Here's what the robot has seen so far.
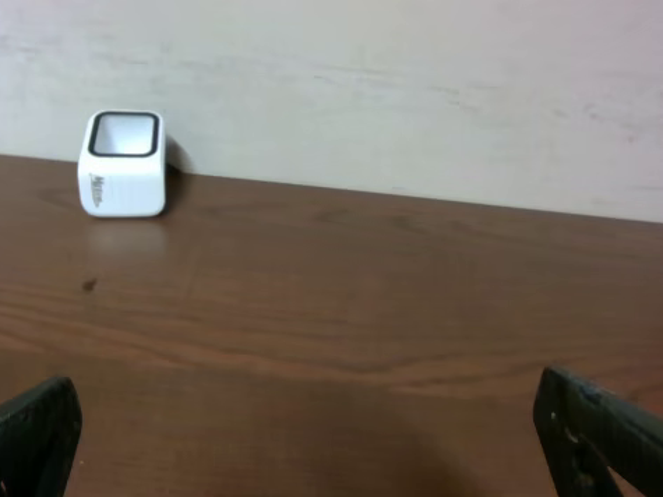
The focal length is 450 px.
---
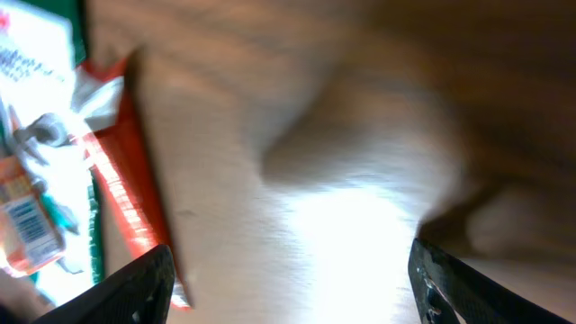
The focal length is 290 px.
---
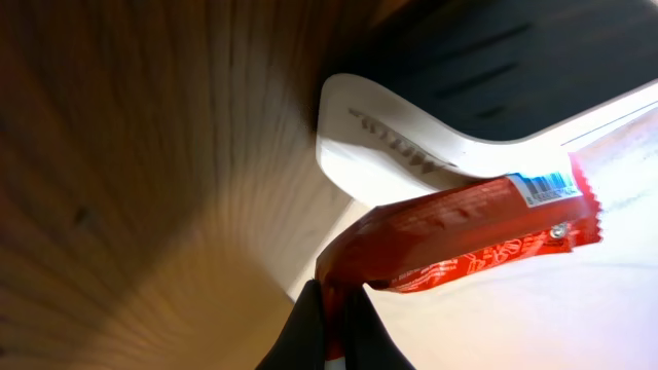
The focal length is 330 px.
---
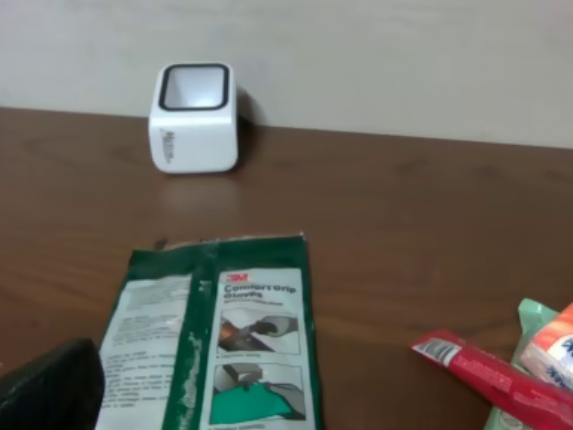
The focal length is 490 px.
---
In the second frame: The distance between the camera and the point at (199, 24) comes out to 106 mm.
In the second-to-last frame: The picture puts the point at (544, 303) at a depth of 289 mm.
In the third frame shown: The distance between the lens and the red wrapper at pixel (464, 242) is 85 mm.
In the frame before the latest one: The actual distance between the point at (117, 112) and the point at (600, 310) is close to 337 mm.
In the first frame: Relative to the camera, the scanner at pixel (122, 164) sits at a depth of 446 mm.
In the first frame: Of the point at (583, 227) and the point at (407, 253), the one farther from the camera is the point at (583, 227).
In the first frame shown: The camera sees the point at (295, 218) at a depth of 533 mm.
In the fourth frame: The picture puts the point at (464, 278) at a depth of 375 mm.
